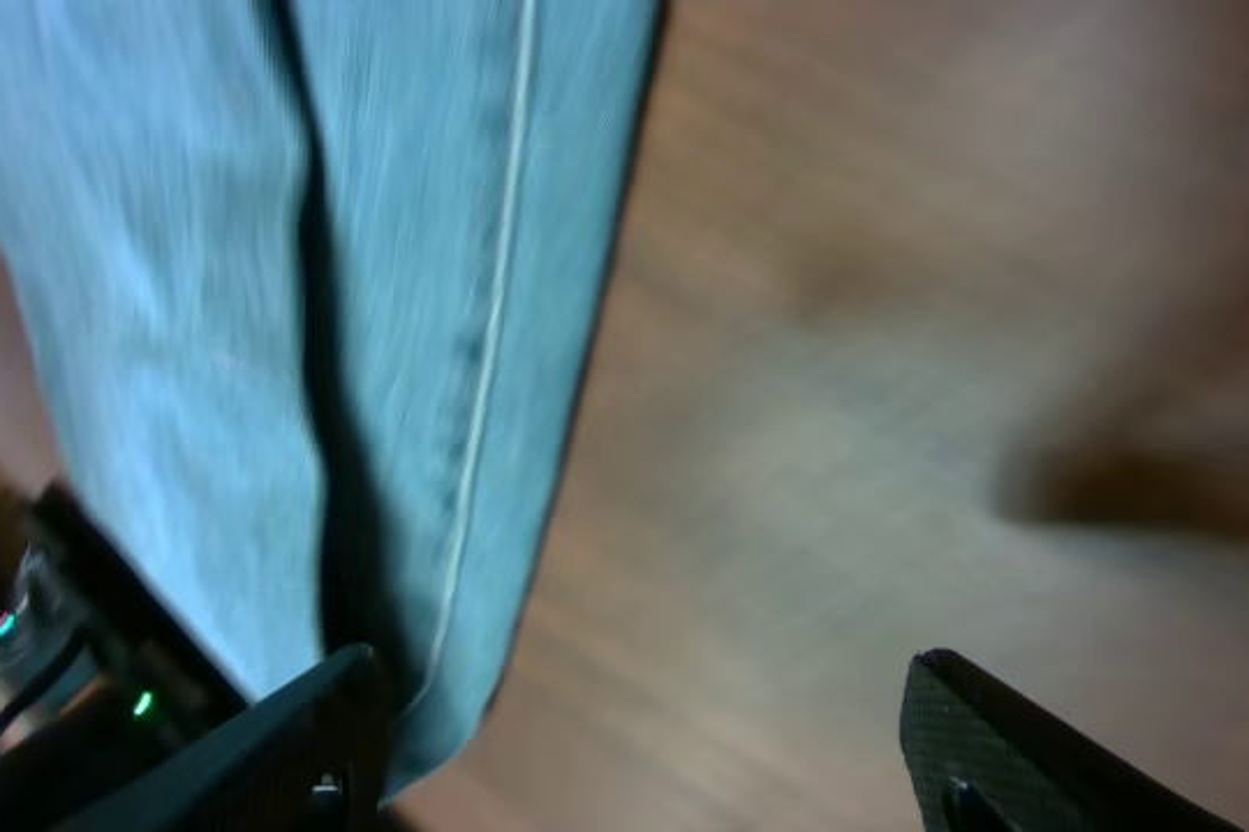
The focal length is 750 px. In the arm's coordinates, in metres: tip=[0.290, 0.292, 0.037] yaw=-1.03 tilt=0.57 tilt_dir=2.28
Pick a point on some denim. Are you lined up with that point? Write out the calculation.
Denim: pixel (294, 186)
Spot straight below the gripper: (793, 499)
Offset right in the picture ≈ -0.119 m
Offset up in the picture ≈ 0.039 m
Picture right, in the arm's axes = (cos(yaw), sin(yaw)) = (cos(-1.03), sin(-1.03)) = (0.515, -0.857)
Picture up, in the arm's axes = (-sin(yaw), cos(yaw)) = (0.857, 0.515)
Move = offset right × picture right + offset up × picture up = -0.119 × (0.515, -0.857) + 0.039 × (0.857, 0.515) = (-0.028, 0.122) m
Target = tip + move = (0.290, 0.292) + (-0.028, 0.122) = (0.262, 0.414) m
Distance to move = √((-0.028)² + 0.122²) = 0.125 m
Lined up (within 0.02 m)? 0.125 ≥ 0.02, so no
